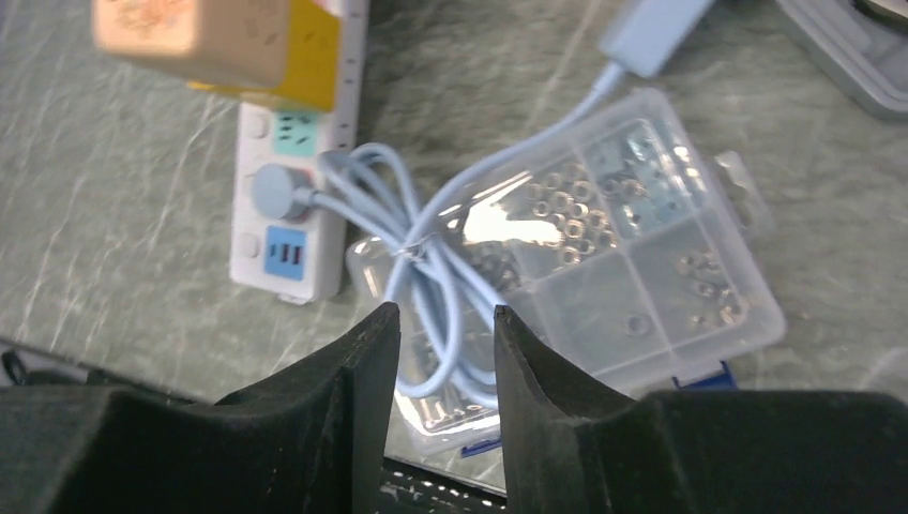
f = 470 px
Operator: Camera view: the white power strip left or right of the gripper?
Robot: Left.
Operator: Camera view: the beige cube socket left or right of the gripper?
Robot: Left.
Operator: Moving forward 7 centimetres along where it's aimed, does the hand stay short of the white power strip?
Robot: Yes.
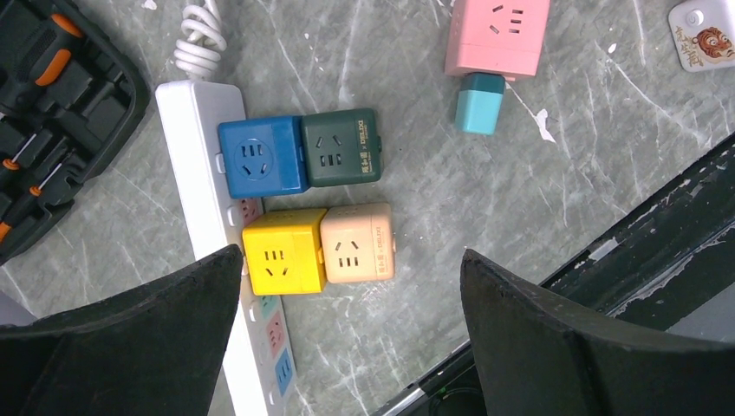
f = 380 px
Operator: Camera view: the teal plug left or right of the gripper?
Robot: Right.
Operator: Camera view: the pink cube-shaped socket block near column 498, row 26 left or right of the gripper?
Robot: Right.
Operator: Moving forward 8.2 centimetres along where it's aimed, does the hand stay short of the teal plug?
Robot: Yes.
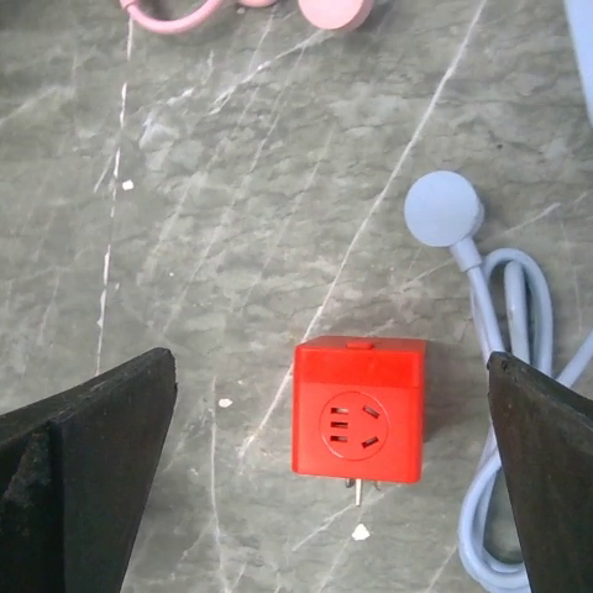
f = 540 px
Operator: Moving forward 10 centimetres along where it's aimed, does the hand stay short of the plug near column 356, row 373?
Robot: No.
